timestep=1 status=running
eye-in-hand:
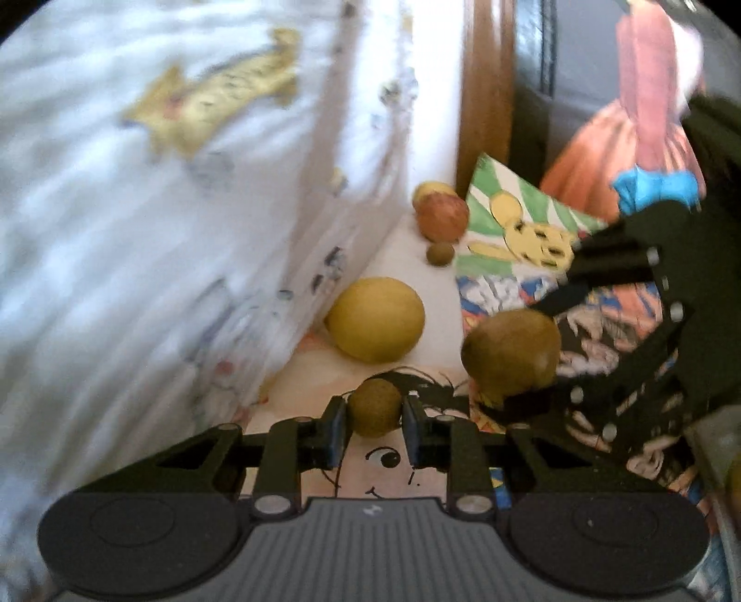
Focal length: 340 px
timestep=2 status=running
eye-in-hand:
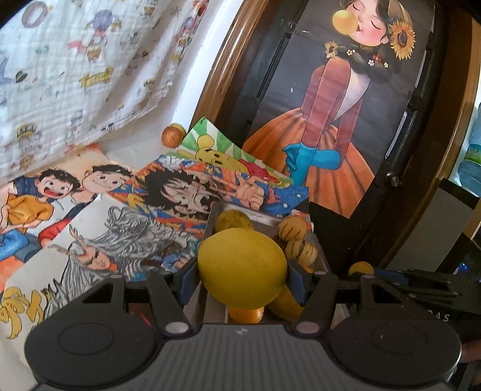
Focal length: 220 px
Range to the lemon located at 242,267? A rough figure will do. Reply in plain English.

Roughly 12cm.

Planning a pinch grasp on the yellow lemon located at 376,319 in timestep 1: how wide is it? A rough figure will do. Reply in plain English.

6cm

